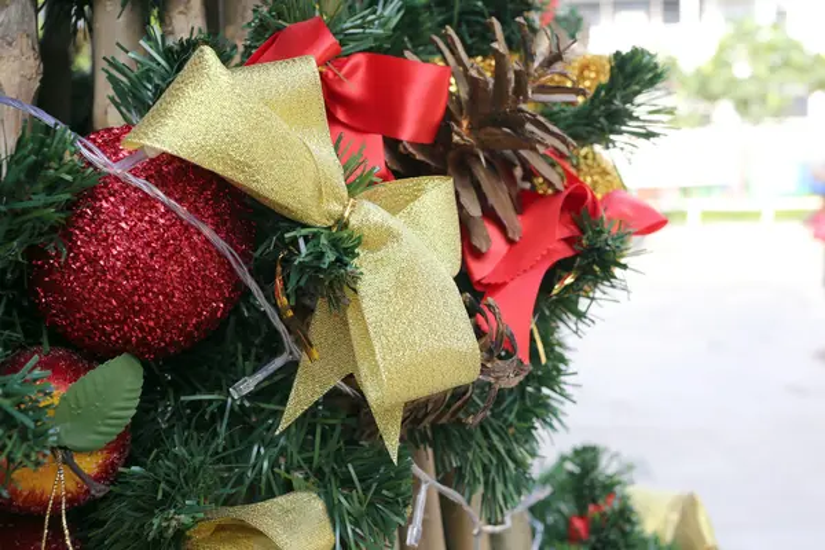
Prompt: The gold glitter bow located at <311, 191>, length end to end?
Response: 13.4 cm.

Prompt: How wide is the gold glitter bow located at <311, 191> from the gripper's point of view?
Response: 9.4 cm.

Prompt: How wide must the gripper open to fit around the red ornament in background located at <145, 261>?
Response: 6.9 cm.

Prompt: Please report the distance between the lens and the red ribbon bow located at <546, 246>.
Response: 48.8 cm.

